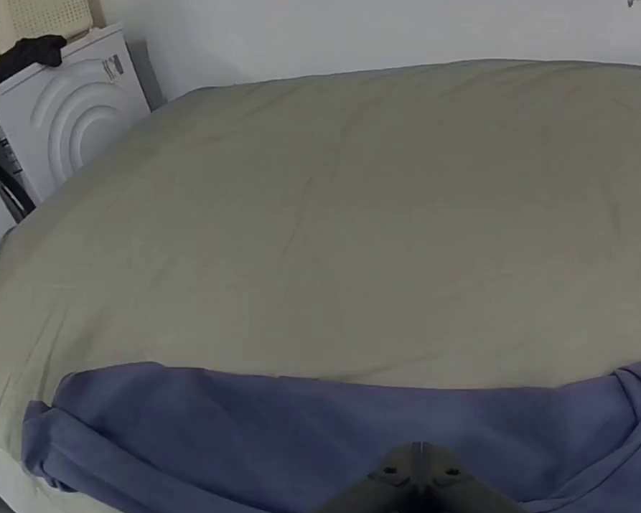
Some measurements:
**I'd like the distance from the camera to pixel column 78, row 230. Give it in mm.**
708 millimetres

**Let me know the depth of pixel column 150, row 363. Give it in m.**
0.351 metres

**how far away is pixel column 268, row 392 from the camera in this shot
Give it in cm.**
30.6 centimetres

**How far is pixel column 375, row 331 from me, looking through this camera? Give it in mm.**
345 millimetres

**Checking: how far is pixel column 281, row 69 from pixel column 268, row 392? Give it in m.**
1.190 metres

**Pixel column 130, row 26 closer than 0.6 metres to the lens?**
no

